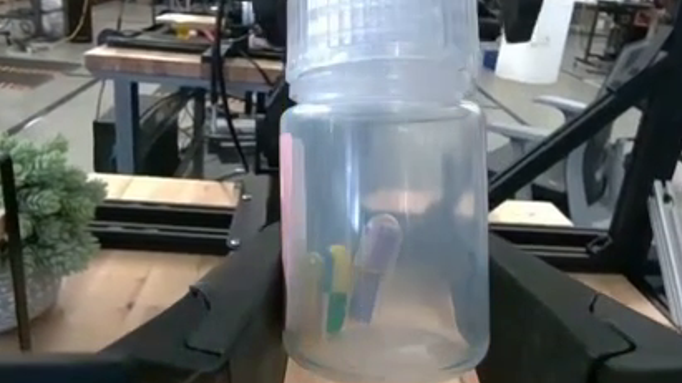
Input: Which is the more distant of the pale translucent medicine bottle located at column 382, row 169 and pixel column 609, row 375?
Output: The pale translucent medicine bottle located at column 382, row 169.
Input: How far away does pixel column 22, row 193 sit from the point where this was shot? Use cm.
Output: 38.0 cm.
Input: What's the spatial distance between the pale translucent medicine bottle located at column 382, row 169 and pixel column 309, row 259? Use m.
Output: 0.018 m.
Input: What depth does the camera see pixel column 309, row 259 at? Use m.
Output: 0.083 m.
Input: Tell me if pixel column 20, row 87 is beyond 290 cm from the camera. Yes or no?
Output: Yes.
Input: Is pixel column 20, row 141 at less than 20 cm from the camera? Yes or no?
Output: No.
